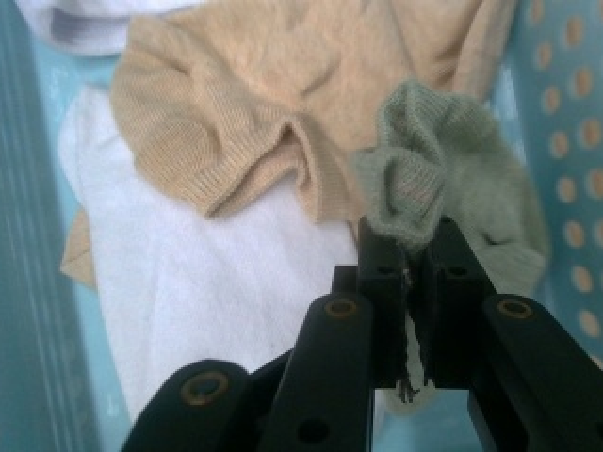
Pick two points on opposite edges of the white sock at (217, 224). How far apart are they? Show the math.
Actual size ≈ 6.3 cm
Endpoints: (95, 257), (297, 203)
Size in the image = √((297 - 95)² + (257 - 203)²) = 209 px
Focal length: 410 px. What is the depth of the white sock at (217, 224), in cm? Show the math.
Distance = focal length · actual size / size in the image = 410 · 6.3 / 209 = 12.4 cm
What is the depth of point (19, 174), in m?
0.143
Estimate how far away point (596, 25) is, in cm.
10.9
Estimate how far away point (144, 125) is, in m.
0.127
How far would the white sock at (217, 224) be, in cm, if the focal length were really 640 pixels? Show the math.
Distance = focal length · actual size / size in the image = 640 · 6.3 / 209 = 19.3 cm
